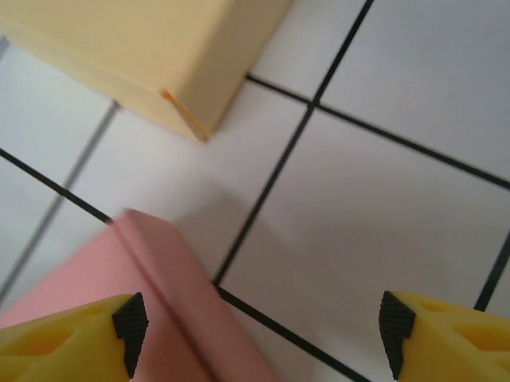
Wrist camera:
required TCP move to reach the yellow box seen at x=172, y=59 ... left 3.5 centimeters; up 6.5 centimeters; forward 6.7 centimeters
